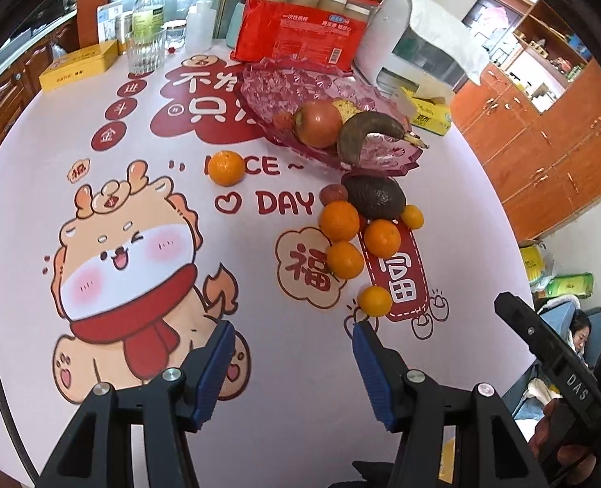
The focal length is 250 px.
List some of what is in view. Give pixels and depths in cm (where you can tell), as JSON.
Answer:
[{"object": "blackened banana", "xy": [360, 135], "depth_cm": 28.6}, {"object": "round red fruit", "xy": [320, 123], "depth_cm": 29.4}, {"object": "small red fruit", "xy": [333, 193], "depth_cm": 28.3}, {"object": "printed pink tablecloth", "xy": [26, 182]}, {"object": "pink glass dish", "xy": [284, 83]}, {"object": "dark avocado", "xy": [375, 197], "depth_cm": 28.0}]

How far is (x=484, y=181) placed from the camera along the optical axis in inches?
21.06

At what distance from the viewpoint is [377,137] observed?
1.216 feet

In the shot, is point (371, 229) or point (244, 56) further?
point (244, 56)

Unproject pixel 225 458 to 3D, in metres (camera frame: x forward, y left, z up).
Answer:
(0.156, 0.066, -0.188)

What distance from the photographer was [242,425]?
0.176 m

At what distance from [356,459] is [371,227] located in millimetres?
258

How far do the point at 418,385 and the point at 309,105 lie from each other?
32.2 centimetres

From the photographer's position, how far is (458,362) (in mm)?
274

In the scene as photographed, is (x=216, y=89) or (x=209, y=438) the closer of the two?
(x=209, y=438)

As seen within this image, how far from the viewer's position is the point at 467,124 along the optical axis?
1.631m

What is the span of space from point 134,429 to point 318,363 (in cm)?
19.0

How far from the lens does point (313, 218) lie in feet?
0.953

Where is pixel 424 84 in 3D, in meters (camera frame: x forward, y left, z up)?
(0.436, -0.281, 0.365)

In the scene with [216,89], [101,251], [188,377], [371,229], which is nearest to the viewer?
[188,377]

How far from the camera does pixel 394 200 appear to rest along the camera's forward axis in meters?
0.282

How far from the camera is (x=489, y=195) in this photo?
1.682 feet

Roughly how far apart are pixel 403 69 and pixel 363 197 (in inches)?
16.69
